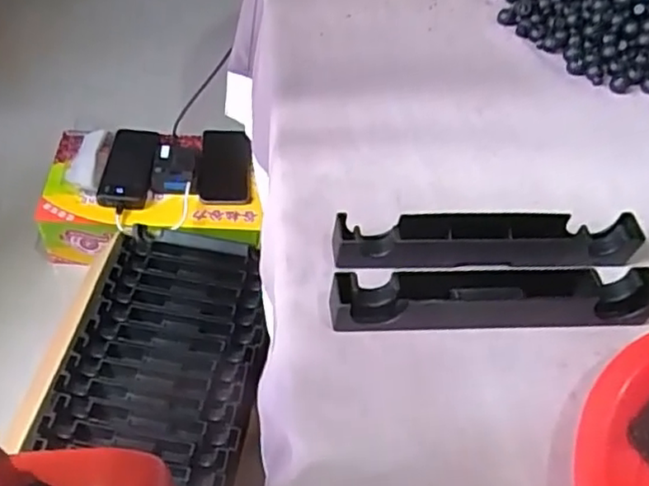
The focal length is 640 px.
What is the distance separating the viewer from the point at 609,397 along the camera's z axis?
378mm

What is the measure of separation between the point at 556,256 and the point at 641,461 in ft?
0.440

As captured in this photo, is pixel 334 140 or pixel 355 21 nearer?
pixel 334 140

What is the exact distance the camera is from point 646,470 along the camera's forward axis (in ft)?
1.190

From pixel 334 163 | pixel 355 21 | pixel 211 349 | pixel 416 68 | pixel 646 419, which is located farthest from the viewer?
pixel 211 349

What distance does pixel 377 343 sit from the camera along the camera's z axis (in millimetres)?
397

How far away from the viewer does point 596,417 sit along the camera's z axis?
0.371 m

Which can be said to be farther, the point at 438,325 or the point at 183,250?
the point at 183,250

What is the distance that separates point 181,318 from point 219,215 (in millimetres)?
279

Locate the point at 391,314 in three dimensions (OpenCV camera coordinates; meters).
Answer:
(0.040, 0.044, 0.401)

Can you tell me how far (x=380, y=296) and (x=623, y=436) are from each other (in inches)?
5.91

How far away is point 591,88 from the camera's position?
1.991ft

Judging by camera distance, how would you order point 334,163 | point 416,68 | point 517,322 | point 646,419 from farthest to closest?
1. point 416,68
2. point 334,163
3. point 517,322
4. point 646,419

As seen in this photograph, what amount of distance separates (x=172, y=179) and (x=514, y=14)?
567mm

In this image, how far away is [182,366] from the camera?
725mm

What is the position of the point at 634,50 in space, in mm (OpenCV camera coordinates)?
(286, -179, 624)

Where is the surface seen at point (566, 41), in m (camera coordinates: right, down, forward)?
(0.230, -0.194, 0.638)

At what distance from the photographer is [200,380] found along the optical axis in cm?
71.6

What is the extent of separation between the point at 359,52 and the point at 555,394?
1.233 ft

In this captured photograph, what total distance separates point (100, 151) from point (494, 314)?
0.808 metres

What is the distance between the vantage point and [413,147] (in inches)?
20.53

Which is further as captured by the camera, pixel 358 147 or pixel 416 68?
pixel 416 68

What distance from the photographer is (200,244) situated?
0.843 m
